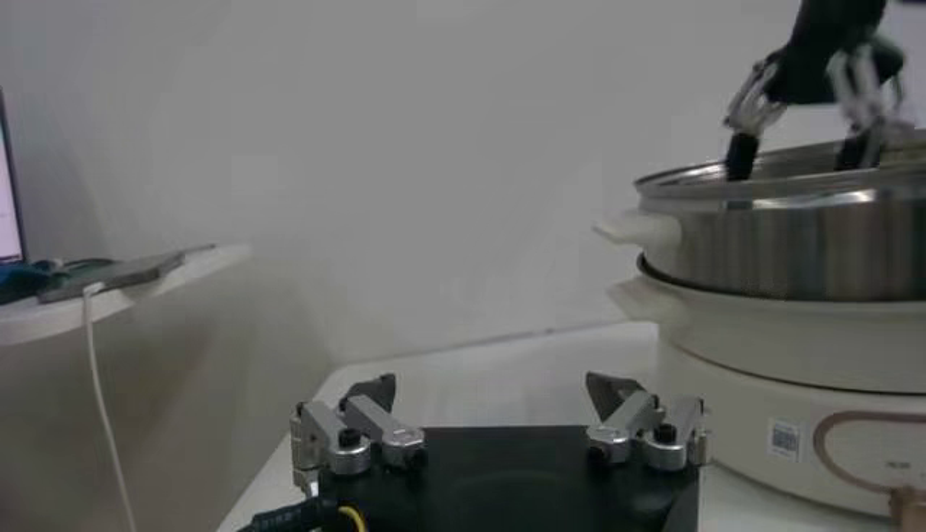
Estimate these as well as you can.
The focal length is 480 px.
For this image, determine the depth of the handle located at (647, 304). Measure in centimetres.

Depth: 35.4 cm.

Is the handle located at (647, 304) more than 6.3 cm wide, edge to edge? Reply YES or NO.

NO

